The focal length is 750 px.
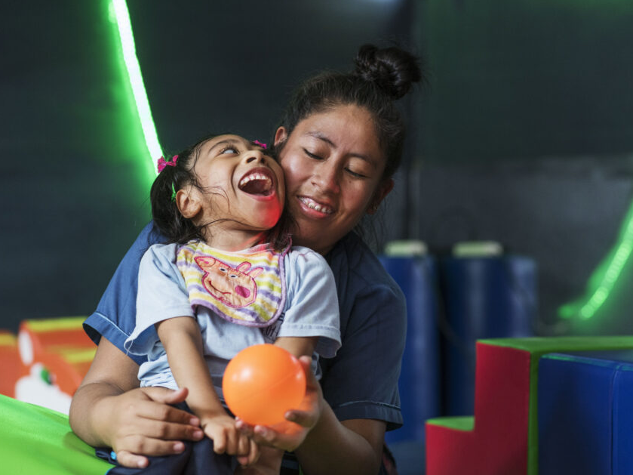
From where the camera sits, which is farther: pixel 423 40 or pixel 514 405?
pixel 423 40

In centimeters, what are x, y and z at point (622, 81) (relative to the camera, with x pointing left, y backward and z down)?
(-145, -359, -74)

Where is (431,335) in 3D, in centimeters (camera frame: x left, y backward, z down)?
(-49, -323, 42)

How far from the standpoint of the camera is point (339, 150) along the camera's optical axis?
1.20 m

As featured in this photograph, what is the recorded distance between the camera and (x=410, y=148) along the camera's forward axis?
3.87 metres

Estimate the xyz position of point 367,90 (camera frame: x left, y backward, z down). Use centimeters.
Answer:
(-9, -128, -25)

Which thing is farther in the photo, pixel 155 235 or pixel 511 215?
pixel 511 215

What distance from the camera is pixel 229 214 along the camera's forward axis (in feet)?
3.44

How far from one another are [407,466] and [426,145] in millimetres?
2122

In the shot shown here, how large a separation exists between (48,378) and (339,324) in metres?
1.23

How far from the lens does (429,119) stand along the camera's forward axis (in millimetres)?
4091

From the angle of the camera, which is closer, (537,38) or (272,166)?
(272,166)

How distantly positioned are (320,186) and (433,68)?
304cm

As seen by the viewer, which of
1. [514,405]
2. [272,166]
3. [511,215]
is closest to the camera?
[272,166]

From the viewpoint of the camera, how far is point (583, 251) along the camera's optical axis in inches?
149

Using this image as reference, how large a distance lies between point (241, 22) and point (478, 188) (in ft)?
6.35

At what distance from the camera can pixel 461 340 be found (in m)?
3.30

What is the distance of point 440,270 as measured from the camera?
11.1 ft

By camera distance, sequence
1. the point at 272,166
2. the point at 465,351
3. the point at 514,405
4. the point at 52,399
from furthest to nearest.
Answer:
the point at 465,351
the point at 52,399
the point at 514,405
the point at 272,166

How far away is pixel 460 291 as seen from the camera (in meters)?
3.32

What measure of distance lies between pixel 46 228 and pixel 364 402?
3.99ft

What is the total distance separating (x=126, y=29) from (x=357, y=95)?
1.05 metres

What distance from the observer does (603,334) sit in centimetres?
378
